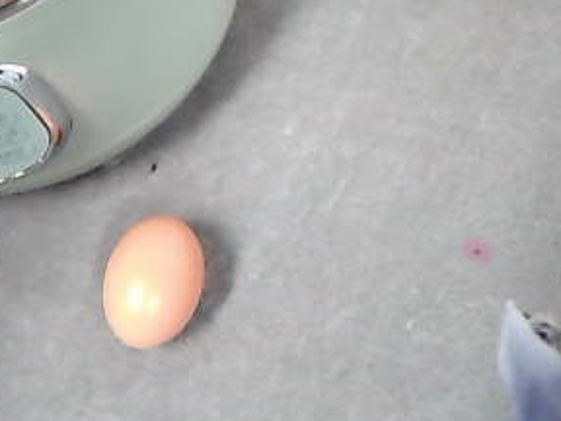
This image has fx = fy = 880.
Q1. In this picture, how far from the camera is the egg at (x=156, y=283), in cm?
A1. 36.7 cm.

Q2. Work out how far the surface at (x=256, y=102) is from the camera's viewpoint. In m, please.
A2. 0.439 m.

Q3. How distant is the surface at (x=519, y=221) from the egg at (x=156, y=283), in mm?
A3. 161 mm.

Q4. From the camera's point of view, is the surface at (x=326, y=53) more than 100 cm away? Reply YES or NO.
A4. NO.

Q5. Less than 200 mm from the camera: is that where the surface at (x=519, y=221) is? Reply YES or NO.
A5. NO.

